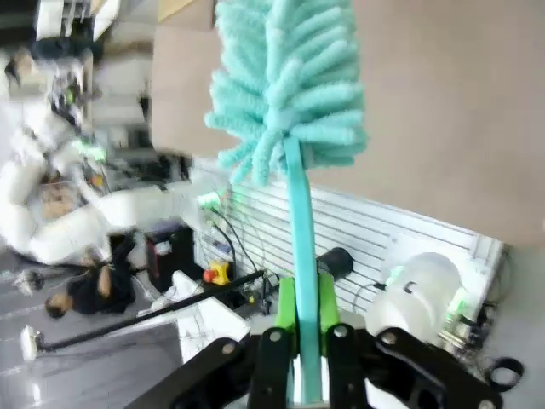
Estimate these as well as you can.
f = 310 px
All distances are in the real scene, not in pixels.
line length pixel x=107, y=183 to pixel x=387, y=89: 215.4 centimetres
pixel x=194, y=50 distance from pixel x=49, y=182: 266.0 centimetres
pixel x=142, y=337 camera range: 358.9 centimetres
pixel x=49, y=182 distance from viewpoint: 251.2 centimetres
